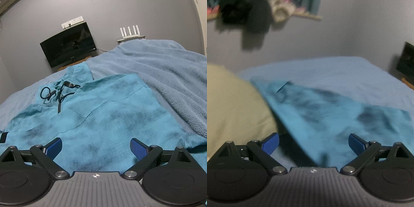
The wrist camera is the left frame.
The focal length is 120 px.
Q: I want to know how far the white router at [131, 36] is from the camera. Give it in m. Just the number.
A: 1.54
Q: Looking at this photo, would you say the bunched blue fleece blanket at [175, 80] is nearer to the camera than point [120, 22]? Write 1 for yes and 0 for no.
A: 1
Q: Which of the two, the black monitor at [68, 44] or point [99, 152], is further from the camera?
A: black monitor at [68, 44]
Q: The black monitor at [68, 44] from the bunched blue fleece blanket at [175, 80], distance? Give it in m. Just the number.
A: 1.59
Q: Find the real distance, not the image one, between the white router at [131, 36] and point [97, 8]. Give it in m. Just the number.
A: 0.66
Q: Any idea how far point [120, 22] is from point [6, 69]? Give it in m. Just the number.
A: 2.27
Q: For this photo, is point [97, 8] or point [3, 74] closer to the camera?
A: point [97, 8]
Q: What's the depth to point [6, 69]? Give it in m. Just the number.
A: 1.75
